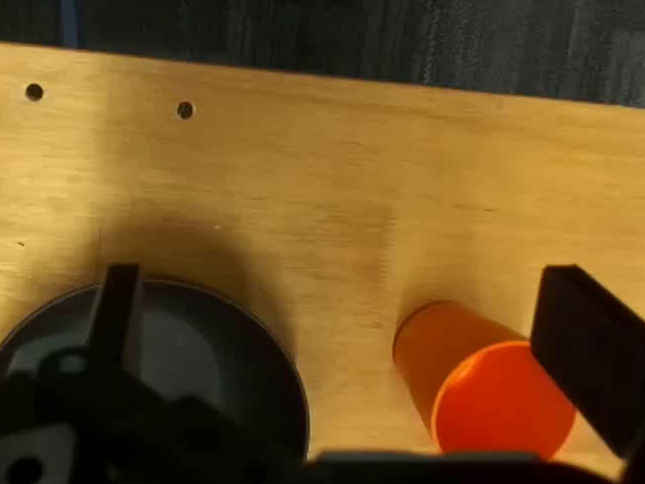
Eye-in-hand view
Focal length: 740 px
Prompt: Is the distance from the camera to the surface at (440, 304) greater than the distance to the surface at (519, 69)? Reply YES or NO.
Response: NO

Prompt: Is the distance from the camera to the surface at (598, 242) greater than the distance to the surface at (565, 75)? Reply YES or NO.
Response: NO

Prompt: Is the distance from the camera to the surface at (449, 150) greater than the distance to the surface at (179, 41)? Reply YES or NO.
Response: NO

